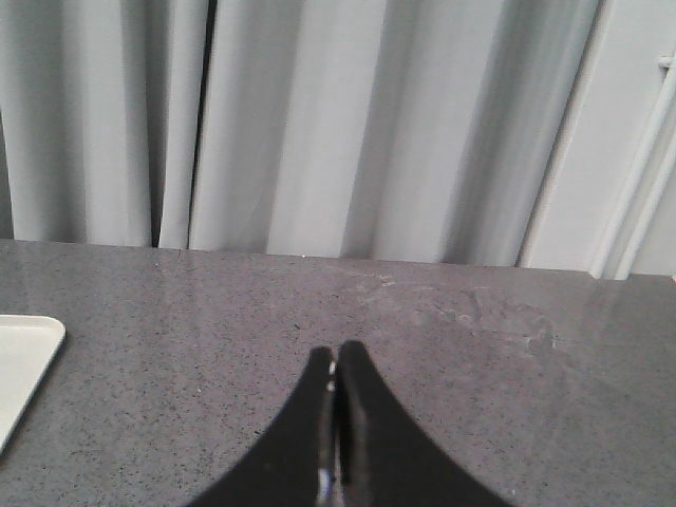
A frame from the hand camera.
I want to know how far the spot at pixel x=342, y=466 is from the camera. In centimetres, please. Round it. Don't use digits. Nine centimetres.
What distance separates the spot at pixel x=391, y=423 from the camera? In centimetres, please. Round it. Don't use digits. Eight centimetres.
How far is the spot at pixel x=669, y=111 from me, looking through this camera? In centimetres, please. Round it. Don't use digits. Seventy-six centimetres.
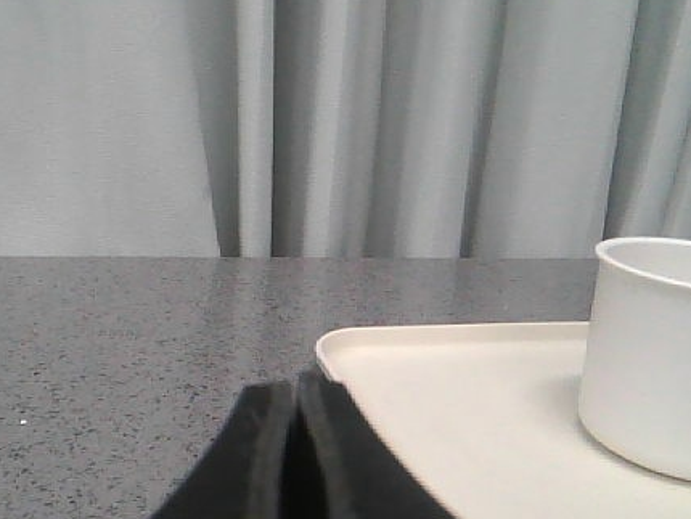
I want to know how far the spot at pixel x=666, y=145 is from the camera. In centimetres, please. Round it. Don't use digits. Seventy-three centimetres.
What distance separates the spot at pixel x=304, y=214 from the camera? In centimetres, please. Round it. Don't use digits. Sixty-eight centimetres.
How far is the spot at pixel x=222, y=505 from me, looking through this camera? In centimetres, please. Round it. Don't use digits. Eight centimetres.
